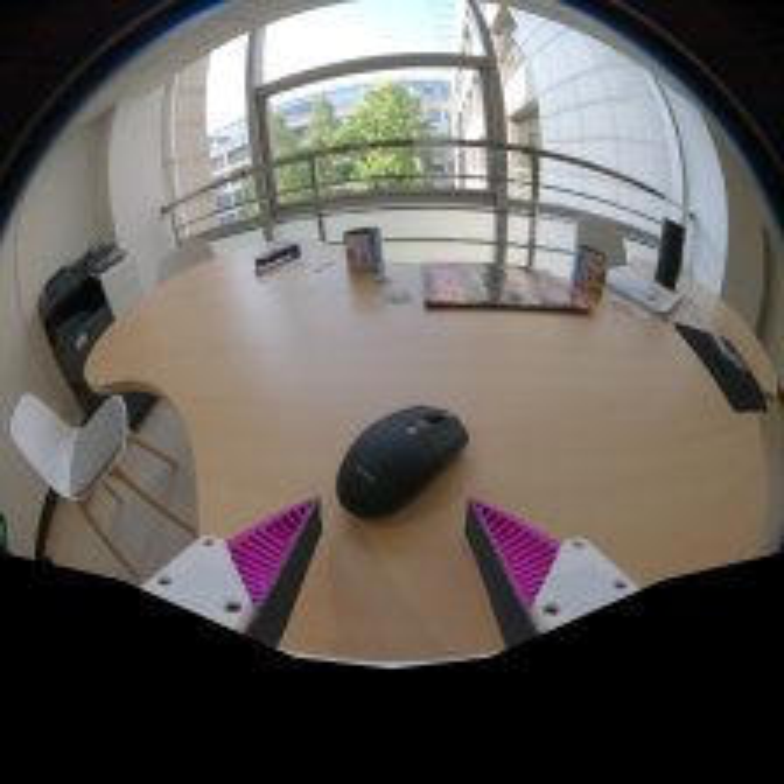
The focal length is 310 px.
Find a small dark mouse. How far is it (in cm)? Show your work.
Position in the image: (404, 449)
Endpoints: (368, 429), (422, 484)
Size in pixels = √((422 - 368)² + (484 - 429)²) = 77 px
True size ≈ 5.4 cm
Distance from the camera = focal length · true size / size in pixels = 310 · 5.4 / 77 = 21.7 cm
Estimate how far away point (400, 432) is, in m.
0.214
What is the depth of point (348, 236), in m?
0.508
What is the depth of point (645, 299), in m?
0.441
